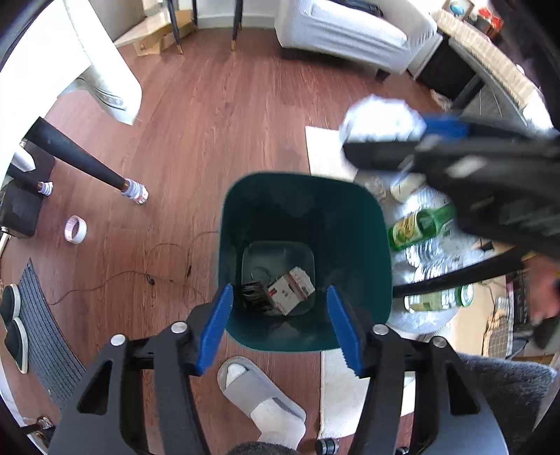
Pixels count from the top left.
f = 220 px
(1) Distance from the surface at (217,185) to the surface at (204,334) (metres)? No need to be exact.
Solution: Around 0.54m, point to point.
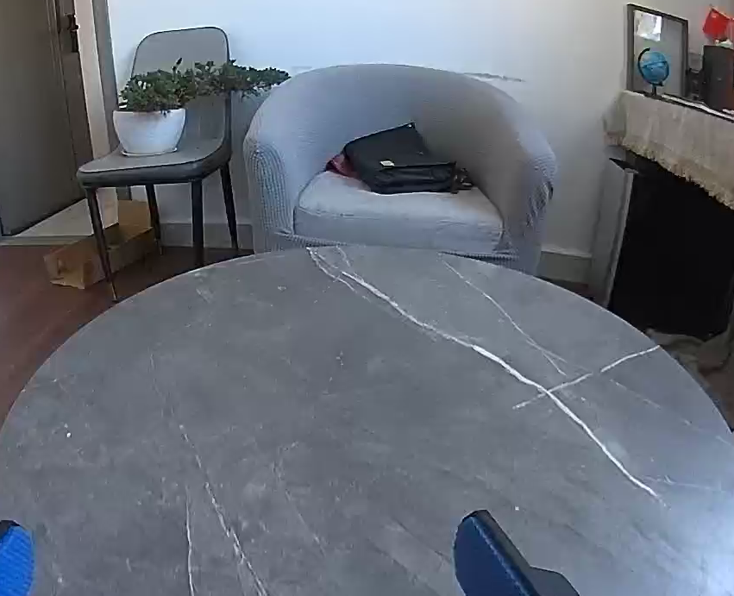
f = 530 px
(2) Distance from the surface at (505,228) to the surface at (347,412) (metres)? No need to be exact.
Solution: Around 0.97m, point to point.
